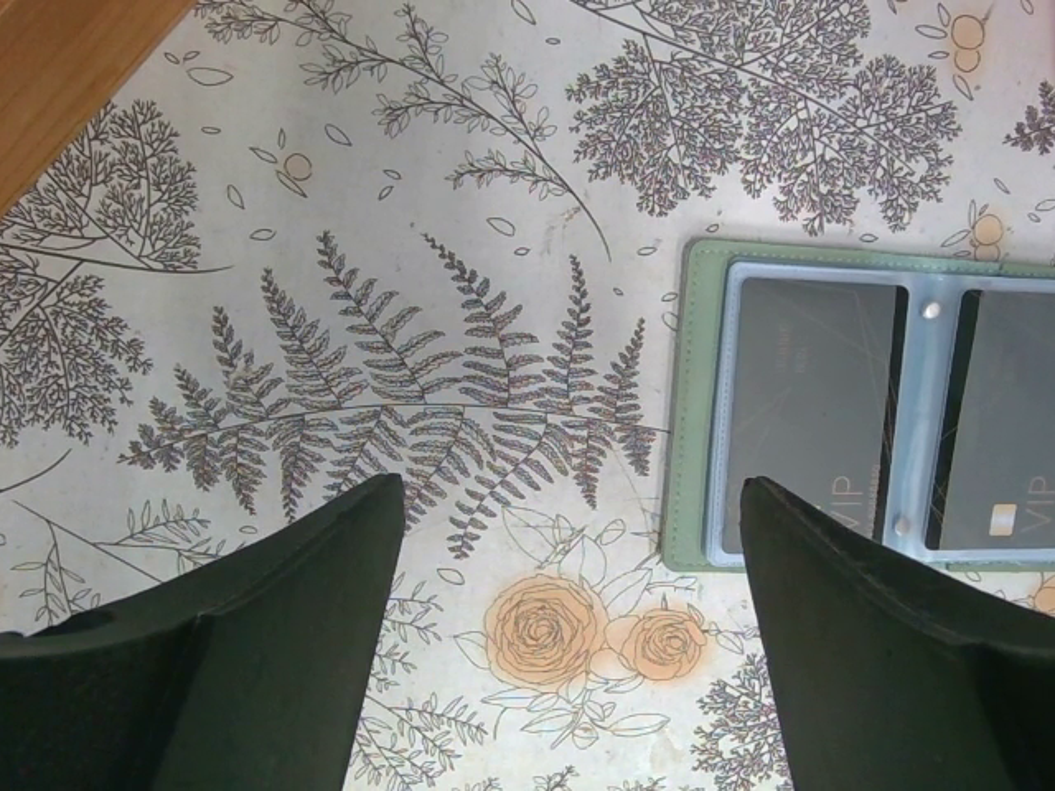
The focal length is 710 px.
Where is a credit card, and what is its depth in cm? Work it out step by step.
Pixel: (820, 333)
Opposite edges: (732, 412), (892, 426)
Span in pixels = sqrt((892 - 732)^2 + (426 - 412)^2) = 161 px
Actual span: about 5.2 cm
Depth = focal length * actual span / span in pixels = 710 * 5.2 / 161 = 22.9 cm
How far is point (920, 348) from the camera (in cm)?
21.9
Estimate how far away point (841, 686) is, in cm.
9.4
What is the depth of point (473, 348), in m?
0.212
